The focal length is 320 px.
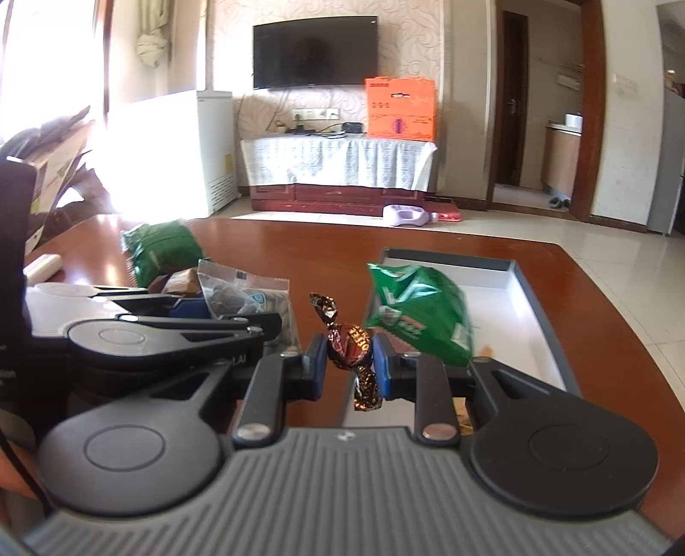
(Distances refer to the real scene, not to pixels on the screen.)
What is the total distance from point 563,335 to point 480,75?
2212 mm

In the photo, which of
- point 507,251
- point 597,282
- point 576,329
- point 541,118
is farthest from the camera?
point 541,118

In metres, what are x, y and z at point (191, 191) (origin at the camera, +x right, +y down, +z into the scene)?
(-1.093, -0.513, 1.966)

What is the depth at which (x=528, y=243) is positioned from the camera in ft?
1.806

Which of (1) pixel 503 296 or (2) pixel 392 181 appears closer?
(1) pixel 503 296

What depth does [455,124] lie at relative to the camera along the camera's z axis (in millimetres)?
2046

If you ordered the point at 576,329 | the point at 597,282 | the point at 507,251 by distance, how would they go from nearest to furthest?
the point at 576,329
the point at 507,251
the point at 597,282

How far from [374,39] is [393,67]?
251mm

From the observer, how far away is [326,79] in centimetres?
201.5

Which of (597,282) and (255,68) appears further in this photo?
(255,68)

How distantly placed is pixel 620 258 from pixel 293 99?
262.6 centimetres

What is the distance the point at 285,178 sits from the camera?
2060 mm

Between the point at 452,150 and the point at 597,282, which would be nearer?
the point at 597,282

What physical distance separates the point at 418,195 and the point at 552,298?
5.463 feet

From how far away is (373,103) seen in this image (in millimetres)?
1745

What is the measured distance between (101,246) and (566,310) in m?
0.853

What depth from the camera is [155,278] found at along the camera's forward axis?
1.183ft

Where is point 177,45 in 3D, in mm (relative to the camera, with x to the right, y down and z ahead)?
(-1527, -1968, 2005)

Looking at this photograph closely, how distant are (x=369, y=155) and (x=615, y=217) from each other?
2.263 m

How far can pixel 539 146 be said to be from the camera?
292.1 centimetres

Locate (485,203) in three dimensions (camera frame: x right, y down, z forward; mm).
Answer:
(1044, -482, 2263)

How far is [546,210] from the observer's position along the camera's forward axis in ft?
7.715

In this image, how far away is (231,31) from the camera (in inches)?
76.08
